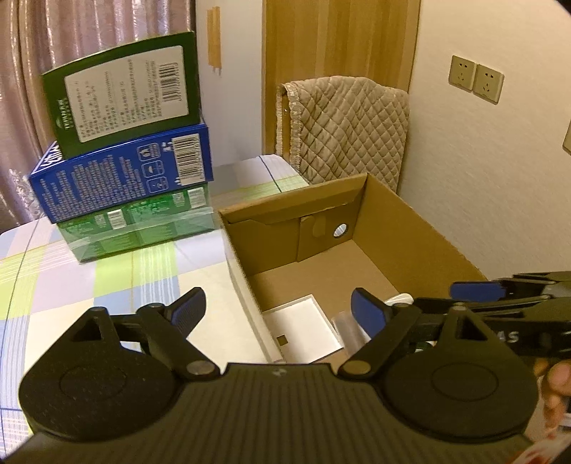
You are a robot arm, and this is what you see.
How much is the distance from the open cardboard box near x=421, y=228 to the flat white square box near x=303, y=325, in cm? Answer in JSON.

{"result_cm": 18.5}

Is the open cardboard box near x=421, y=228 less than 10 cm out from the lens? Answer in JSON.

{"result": false}

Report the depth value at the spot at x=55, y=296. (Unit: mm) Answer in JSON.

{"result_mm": 313}

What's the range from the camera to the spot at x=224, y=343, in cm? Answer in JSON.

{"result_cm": 30.0}

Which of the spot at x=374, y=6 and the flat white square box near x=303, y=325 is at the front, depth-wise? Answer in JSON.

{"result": "flat white square box near x=303, y=325"}

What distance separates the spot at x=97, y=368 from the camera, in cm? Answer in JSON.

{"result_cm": 5.0}

